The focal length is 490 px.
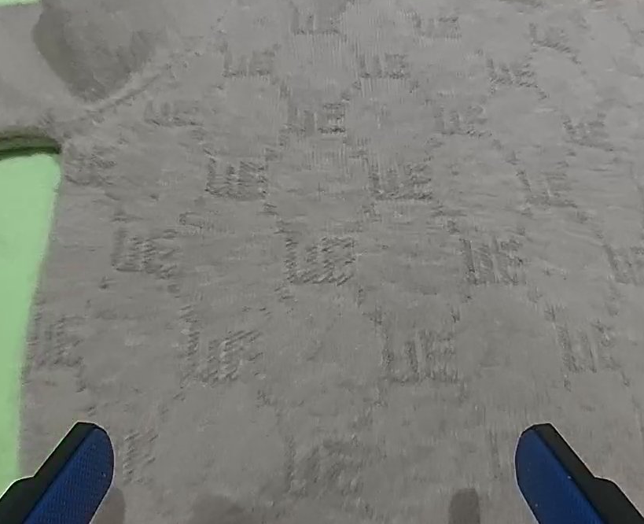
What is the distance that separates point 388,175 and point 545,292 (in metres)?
0.077

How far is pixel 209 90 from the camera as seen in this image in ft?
0.707

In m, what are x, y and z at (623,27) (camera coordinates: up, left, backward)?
(0.163, -0.204, -0.256)

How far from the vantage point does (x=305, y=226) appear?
183 millimetres

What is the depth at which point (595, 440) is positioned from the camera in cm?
14.5

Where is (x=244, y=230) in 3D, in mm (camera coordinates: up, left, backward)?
(12, 29, -182)

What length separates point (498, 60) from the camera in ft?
0.746

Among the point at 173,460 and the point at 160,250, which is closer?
the point at 173,460

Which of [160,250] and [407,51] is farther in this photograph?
[407,51]

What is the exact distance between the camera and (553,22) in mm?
249

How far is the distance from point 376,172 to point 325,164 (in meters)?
0.021

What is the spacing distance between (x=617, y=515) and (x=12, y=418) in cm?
20.5

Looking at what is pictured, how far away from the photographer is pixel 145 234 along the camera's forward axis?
182 millimetres

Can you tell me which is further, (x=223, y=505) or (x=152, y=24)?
(x=152, y=24)

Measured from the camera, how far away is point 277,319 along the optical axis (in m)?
0.166

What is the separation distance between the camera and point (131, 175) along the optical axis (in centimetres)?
19.4

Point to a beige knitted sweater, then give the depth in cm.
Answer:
[402,245], 17.9 cm

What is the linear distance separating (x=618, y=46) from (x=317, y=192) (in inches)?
8.99
